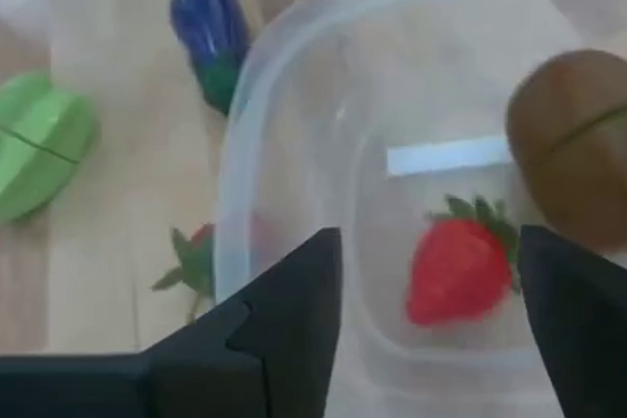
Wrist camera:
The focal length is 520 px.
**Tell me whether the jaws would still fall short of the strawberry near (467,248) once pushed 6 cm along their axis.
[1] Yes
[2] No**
2

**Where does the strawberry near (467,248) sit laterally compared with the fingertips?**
1.4 cm to the right

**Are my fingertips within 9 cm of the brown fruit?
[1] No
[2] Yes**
2

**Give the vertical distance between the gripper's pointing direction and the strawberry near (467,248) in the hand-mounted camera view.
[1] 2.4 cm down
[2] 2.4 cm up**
1

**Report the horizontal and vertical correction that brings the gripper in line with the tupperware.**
0.8 cm to the left, then 1.2 cm up

